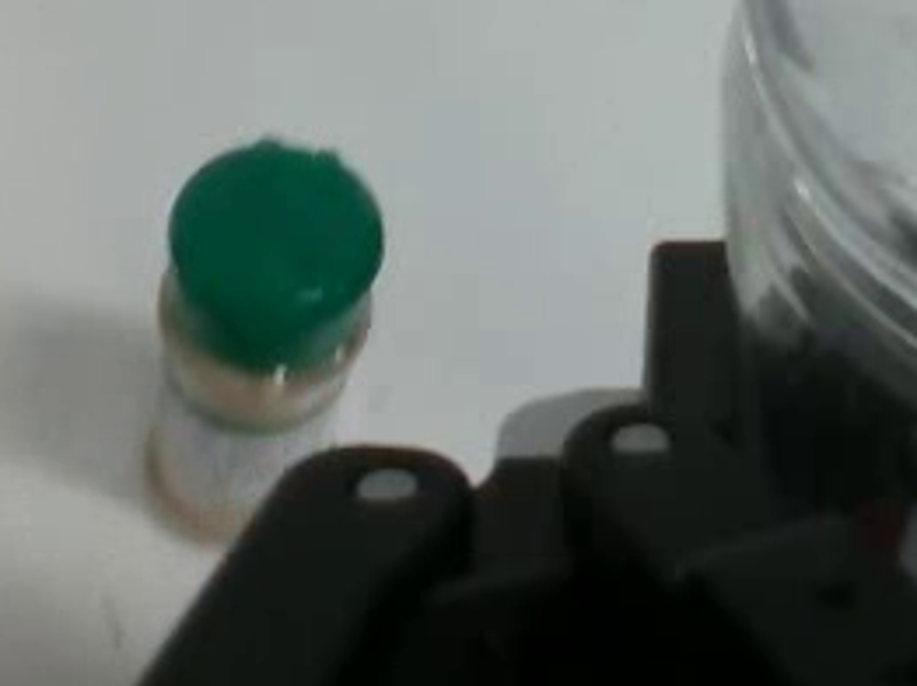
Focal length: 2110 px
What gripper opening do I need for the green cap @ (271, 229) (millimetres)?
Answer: 34 mm
